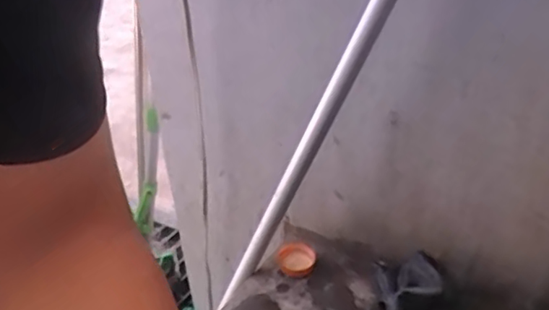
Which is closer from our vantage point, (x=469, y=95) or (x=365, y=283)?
(x=469, y=95)

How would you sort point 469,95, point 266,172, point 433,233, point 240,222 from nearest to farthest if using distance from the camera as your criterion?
point 469,95 < point 433,233 < point 266,172 < point 240,222

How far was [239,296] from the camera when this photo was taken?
0.811 m

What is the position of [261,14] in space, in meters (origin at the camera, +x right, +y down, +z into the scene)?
(-0.017, -0.184, 0.752)

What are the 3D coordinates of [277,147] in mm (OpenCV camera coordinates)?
(4, -11, 843)

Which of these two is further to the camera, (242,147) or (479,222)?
(242,147)

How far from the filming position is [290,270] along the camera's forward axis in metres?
0.833

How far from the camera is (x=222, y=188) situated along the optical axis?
95.8 cm

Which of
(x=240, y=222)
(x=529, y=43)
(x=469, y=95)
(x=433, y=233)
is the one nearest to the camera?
(x=529, y=43)

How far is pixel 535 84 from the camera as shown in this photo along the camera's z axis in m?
0.601

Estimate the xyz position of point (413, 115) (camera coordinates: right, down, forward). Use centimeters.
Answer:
(17.0, -4.9, 69.9)

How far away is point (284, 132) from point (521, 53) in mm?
341

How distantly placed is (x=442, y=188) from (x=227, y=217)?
40.0 cm

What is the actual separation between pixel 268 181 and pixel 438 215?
261 millimetres

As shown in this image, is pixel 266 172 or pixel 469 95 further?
pixel 266 172

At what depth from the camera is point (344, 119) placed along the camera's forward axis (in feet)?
2.485

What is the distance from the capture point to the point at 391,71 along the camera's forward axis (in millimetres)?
695

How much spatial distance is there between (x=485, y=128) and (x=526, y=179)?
0.075m

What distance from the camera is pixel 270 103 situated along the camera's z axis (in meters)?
0.814

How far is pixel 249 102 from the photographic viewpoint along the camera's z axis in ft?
2.727

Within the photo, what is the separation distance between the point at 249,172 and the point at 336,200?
149mm

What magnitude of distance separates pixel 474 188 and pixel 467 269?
0.128 meters

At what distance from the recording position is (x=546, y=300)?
0.720 m
